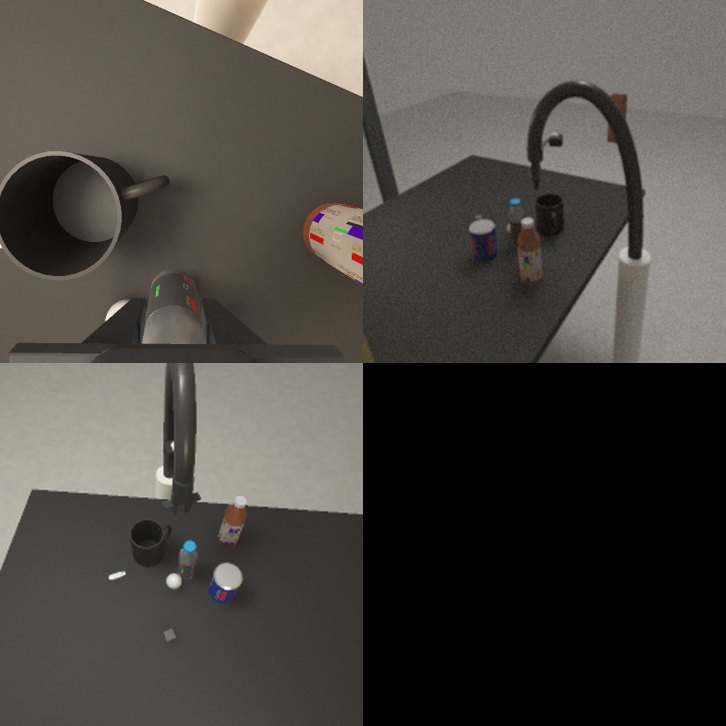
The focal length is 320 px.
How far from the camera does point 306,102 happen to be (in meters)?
0.332

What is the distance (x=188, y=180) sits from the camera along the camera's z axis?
332 millimetres

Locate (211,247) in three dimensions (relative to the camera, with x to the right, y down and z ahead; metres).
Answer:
(0.031, 0.069, 0.336)

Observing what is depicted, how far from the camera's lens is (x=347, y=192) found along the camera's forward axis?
338mm

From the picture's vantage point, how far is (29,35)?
322 mm

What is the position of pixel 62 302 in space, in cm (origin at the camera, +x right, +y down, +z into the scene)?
(-12.7, 12.8, 33.4)

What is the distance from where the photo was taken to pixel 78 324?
33.6cm

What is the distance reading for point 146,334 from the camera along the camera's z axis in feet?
0.742

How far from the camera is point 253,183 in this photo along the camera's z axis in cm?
33.4

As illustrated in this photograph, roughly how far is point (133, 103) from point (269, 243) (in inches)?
7.95

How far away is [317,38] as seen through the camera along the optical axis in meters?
1.156

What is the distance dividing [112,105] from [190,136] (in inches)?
3.43

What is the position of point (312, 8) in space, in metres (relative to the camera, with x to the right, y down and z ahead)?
(0.457, -0.605, 1.151)

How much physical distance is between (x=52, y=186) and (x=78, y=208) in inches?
1.33

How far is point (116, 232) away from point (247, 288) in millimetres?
180

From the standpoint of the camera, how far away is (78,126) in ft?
1.072
